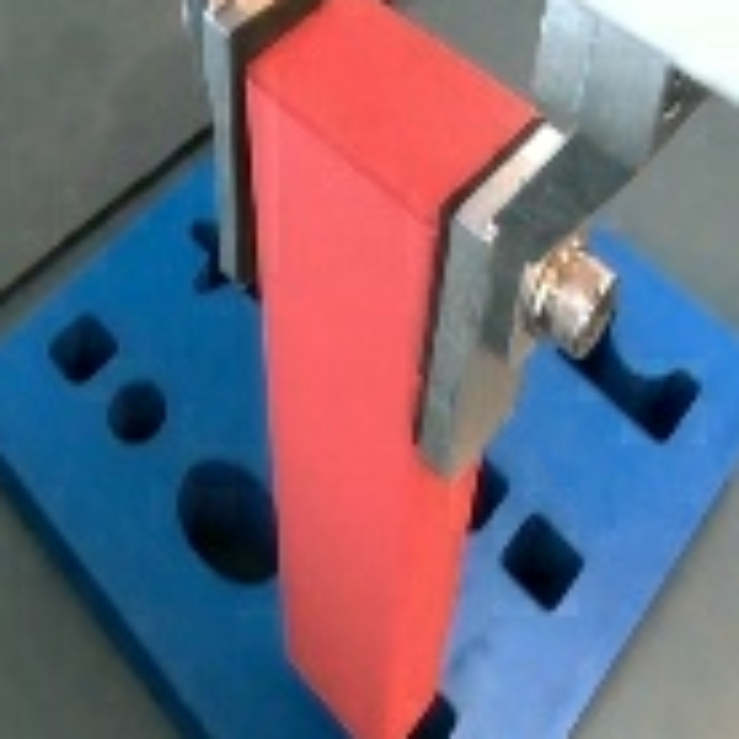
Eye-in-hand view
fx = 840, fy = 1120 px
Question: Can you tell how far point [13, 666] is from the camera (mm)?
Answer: 312 mm

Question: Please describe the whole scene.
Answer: A metal gripper is holding a long red block upright between its two jaws. Below it is a blue board with cut-out holes of various shapes, resting on a grey surface.

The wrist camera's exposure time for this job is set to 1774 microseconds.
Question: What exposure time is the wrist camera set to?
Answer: The wrist camera's exposure time is set to 1774 microseconds.

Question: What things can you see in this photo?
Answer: Gripper jaws, a held block, and a board with holes

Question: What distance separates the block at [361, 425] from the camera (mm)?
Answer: 154 mm

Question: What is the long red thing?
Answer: A rectangular block

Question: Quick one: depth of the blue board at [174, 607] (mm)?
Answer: 275 mm

